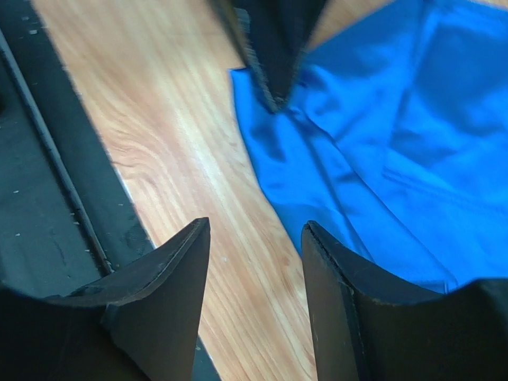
The left/right gap between the gripper fingers and the cloth at (425, 150) measures 11.9 centimeters to the right.
The range from the camera to the cloth at (425, 150) is 23.6 centimeters.
